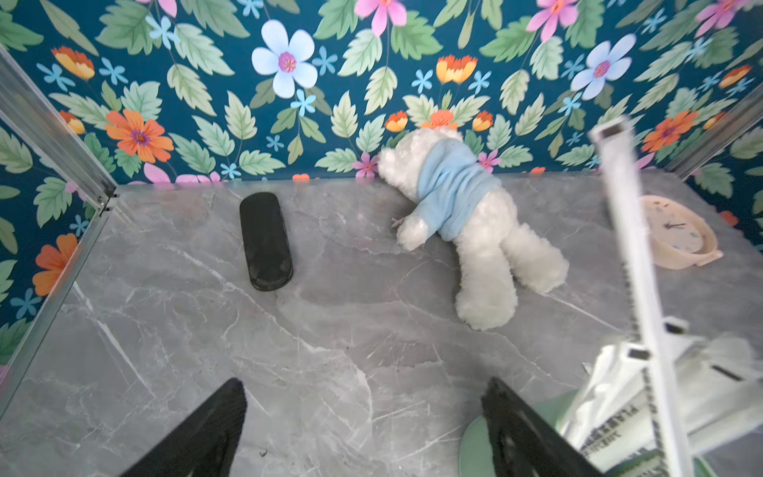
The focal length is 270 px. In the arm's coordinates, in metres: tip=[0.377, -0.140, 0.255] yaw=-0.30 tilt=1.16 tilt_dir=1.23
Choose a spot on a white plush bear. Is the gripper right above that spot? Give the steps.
White plush bear: pixel (499, 245)
Spot straight below the gripper: (350, 445)
Offset right in the image: about 0.191 m
Offset up in the image: about 0.199 m
Image right, in the arm's axes = (cos(yaw), sin(yaw)) = (cos(-0.30), sin(-0.30)) = (0.955, -0.296)
Image up, in the arm's axes = (-sin(yaw), cos(yaw)) = (0.296, 0.955)
Move = offset right * image right + offset up * image up = 0.191 * (0.955, -0.296) + 0.199 * (0.296, 0.955) = (0.241, 0.134) m
New position = tip + move = (0.377, -0.140) + (0.241, 0.134) = (0.618, -0.006) m
Distance to move = sqrt(0.241^2 + 0.134^2) = 0.276 m
Lined up (within 0.02 m)? 0.276 >= 0.02, so no
